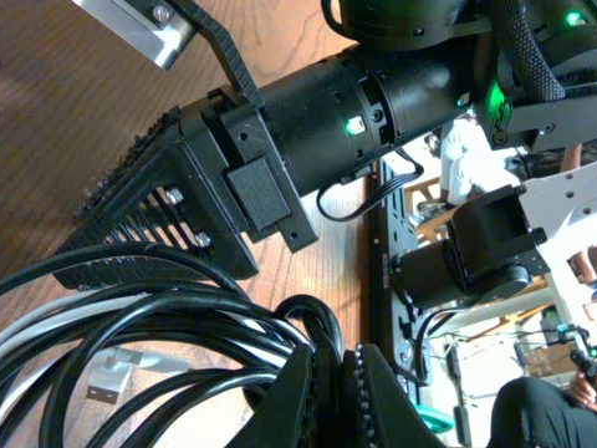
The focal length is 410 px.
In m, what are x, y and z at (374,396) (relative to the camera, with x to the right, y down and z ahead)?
(0.013, 0.030, 0.068)

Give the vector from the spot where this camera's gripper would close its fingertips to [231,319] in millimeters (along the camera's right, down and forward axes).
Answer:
(-32, 0, 52)

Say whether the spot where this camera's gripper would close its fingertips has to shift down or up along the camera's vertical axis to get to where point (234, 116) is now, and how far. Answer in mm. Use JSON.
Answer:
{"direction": "up", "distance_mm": 72}

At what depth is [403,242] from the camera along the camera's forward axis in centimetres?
45.7

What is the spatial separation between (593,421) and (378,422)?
52.74 inches

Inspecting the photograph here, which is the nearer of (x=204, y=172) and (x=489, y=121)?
(x=204, y=172)

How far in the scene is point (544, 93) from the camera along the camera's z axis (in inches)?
6.29

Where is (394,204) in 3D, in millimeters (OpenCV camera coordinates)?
(116, -23, 477)

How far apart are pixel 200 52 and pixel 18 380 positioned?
29.6cm

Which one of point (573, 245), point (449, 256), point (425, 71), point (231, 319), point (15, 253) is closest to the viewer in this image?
point (231, 319)

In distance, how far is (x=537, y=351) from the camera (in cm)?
268.8

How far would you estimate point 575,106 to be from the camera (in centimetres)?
16.2

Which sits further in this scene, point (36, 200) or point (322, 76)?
point (36, 200)

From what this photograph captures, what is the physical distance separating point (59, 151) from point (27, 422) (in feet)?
0.450

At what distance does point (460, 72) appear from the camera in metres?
0.181

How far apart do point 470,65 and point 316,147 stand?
0.083 metres

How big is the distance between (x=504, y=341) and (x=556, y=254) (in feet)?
9.321

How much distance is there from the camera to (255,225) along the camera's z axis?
0.160 metres

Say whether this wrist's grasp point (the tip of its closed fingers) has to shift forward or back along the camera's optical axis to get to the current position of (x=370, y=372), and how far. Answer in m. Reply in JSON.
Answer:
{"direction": "back", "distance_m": 0.018}

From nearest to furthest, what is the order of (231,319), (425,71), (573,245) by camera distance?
(231,319) → (425,71) → (573,245)

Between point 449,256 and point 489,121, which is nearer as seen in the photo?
point 489,121

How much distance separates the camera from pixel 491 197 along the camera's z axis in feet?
1.126

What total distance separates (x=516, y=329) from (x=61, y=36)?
3.098 meters

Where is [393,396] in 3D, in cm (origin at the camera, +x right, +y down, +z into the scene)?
(1.6, 3.0, 6.8)

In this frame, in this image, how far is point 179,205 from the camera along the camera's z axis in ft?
0.528

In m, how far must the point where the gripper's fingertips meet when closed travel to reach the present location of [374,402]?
0.029

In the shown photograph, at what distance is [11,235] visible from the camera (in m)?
0.199
